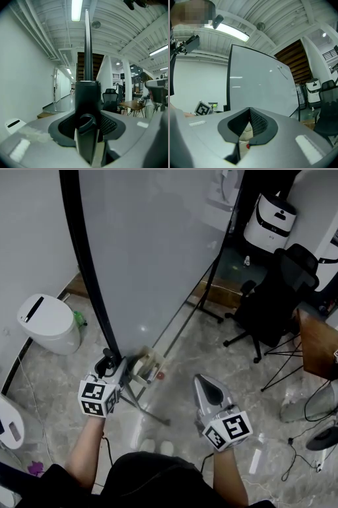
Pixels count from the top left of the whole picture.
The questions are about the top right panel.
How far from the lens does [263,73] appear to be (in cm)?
48.1

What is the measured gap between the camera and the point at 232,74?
322mm

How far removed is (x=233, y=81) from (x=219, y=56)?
76.41 inches

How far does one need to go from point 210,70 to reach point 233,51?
6.158 ft

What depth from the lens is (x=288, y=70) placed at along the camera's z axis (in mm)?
925

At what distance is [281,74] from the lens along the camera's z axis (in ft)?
2.279

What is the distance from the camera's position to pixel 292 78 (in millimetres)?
925

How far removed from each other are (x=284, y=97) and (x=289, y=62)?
214.7cm

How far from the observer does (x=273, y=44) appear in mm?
1351

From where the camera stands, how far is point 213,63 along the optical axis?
1599 millimetres

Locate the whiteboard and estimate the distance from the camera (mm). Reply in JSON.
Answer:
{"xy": [259, 85], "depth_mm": 411}

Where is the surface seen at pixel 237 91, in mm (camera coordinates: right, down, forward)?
(-109, 46, 307)

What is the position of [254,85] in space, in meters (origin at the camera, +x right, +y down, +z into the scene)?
(0.002, 0.014, 0.386)

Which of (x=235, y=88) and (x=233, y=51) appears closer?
(x=235, y=88)

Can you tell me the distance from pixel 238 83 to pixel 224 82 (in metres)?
1.739

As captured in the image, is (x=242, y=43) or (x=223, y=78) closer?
(x=242, y=43)

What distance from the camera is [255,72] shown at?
43.2 cm

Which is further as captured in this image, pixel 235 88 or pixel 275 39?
pixel 275 39
